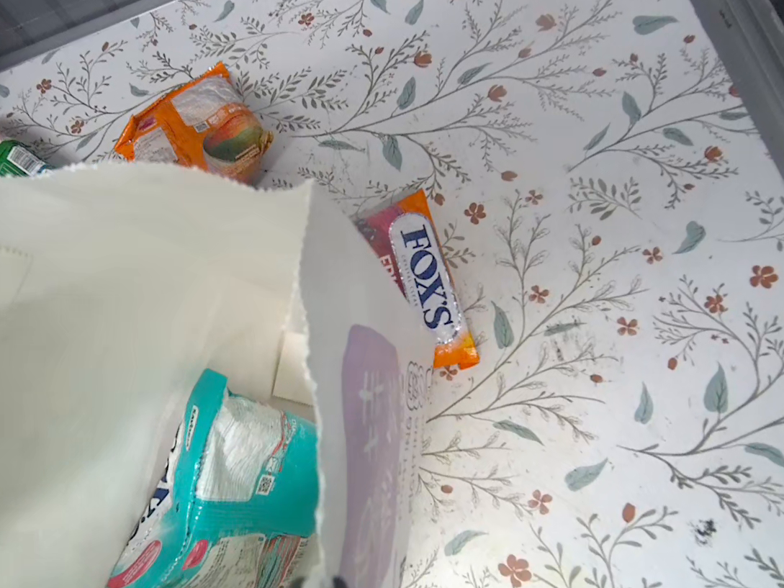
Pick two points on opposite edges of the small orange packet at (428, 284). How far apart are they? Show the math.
Physical span ≈ 13.2 cm
Opposite edges: (389, 205), (469, 366)
Span in pixels = √((469 − 389)² + (366 − 205)²) = 180 px
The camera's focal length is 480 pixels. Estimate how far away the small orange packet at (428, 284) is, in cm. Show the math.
Depth = focal length × physical span ÷ span in pixels = 480 × 13.2 ÷ 180 = 35.2 cm
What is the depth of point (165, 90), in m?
0.497
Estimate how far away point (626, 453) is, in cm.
32.9
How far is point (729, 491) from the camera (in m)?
0.311
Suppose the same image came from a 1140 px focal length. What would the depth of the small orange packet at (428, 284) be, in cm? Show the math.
Depth = focal length × physical span ÷ span in pixels = 1140 × 13.2 ÷ 180 = 83.6 cm
